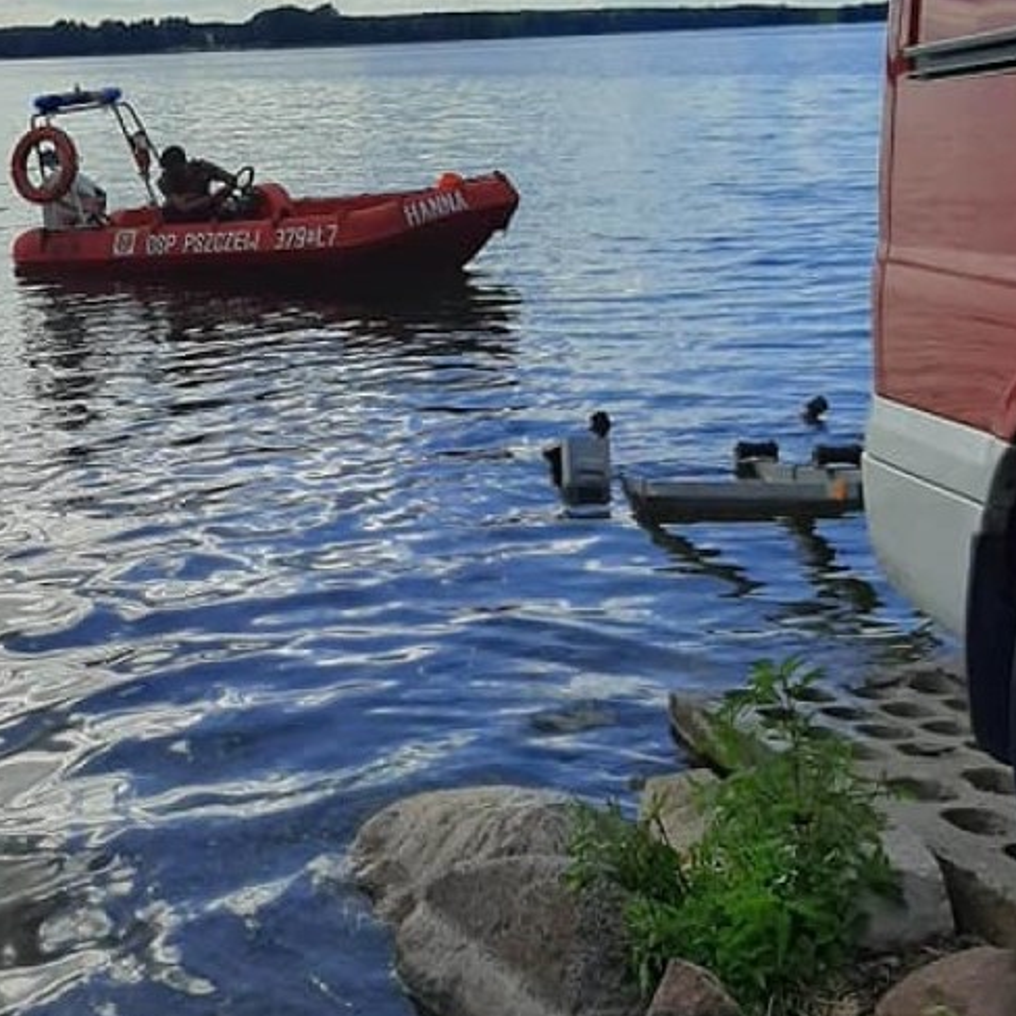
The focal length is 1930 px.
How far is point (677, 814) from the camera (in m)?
5.56
